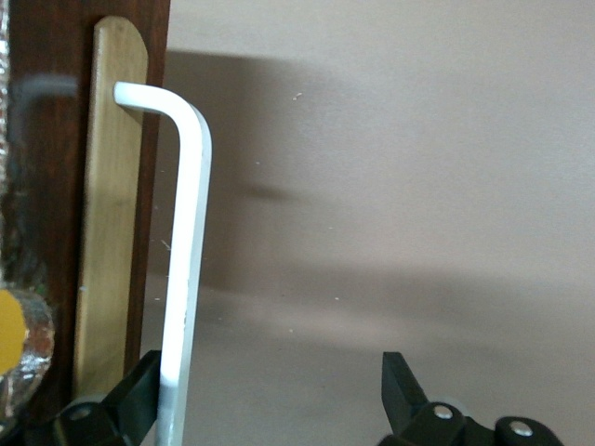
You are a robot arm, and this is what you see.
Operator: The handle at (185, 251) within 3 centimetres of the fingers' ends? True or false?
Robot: False
